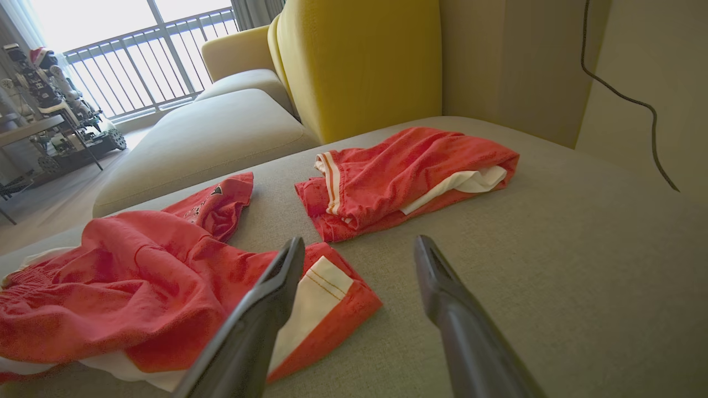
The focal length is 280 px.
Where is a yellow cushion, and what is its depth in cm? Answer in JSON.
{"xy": [357, 46], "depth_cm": 54.8}
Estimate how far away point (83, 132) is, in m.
2.078
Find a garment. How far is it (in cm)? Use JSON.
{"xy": [391, 181], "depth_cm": 25.8}
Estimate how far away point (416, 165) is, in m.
0.262
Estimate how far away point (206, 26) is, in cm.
271.6
